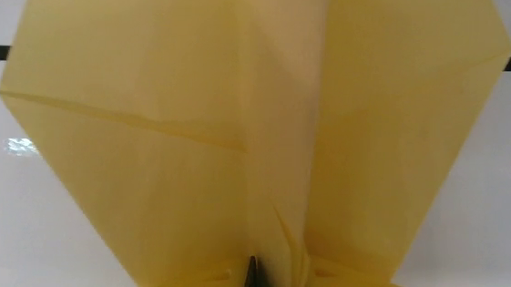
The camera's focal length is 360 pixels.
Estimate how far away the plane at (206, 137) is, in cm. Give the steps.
True size ≈ 12.0 cm
Edge pixels: (30, 137), (465, 137)
Apparent size = 465 - 30 = 435 px
Distance = focal length * true size / apparent size = 360 * 12.0 / 435 = 9.9 cm
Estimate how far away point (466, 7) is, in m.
0.094
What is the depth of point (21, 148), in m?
0.098
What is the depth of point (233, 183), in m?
0.098
